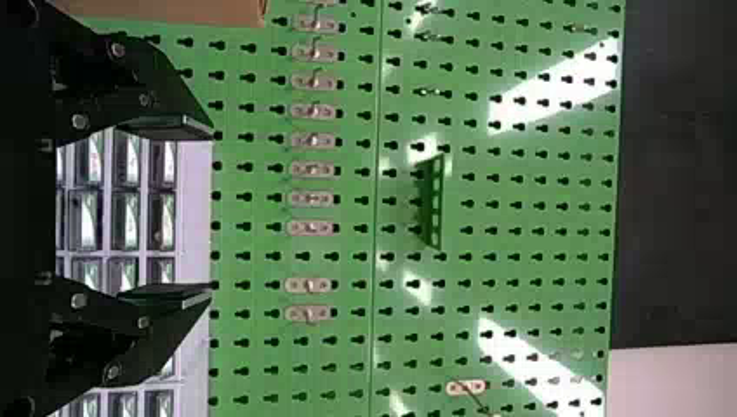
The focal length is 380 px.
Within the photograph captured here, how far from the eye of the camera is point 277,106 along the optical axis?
0.71 metres

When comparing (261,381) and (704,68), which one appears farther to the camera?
(704,68)

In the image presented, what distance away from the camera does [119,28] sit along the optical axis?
2.148 feet

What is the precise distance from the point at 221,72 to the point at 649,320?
46.24 inches

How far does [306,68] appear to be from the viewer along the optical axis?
2.340 feet

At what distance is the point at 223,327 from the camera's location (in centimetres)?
69.6

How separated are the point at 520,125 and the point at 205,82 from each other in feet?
2.08

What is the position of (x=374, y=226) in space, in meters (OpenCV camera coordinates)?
(0.008, 0.029, 0.740)

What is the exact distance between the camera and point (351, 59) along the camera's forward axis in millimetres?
727

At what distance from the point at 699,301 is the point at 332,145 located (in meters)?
1.06

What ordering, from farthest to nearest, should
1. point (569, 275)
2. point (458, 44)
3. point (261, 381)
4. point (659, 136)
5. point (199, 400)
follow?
point (659, 136) → point (569, 275) → point (458, 44) → point (261, 381) → point (199, 400)

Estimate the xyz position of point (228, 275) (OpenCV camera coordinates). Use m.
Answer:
(-0.263, 0.118, 0.694)

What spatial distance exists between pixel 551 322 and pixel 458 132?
459mm

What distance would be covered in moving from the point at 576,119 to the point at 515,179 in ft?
0.63

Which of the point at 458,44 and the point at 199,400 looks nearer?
the point at 199,400

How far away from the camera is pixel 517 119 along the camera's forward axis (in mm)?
786

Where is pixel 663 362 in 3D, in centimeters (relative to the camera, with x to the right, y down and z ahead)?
(80.7, 41.5, 102.2)

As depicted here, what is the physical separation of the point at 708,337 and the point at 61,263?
1443 mm

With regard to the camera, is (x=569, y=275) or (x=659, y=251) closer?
(x=569, y=275)

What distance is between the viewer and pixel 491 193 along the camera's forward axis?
2.559 ft

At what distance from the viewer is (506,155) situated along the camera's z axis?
78.4 centimetres

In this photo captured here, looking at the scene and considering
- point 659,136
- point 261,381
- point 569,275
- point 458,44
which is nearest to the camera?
point 261,381

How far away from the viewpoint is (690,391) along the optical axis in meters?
1.04
